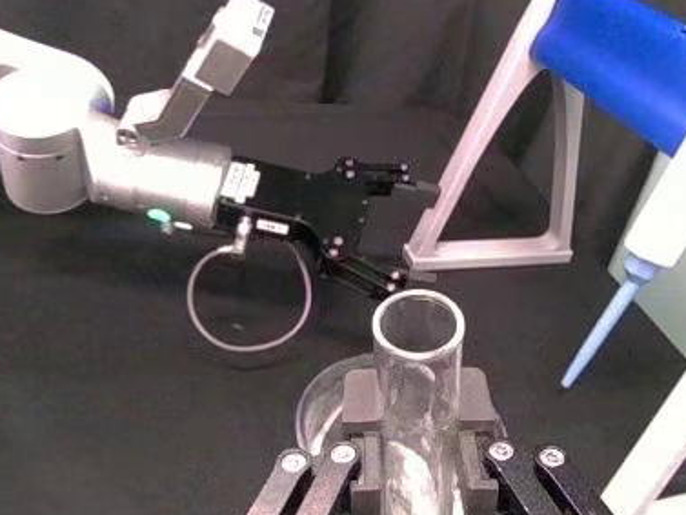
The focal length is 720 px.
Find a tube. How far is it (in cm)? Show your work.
Pixel: (417, 321)
Edge pixels: (383, 413), (457, 413)
Size in pixels = 457 - 383 = 74 px
Actual size ≈ 1.6 cm
Distance from the camera = focal length * actual size / size in pixels = 720 * 1.6 / 74 = 15.6 cm
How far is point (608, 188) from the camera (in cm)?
105.6
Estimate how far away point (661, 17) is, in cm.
45.4
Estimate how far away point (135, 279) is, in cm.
56.2
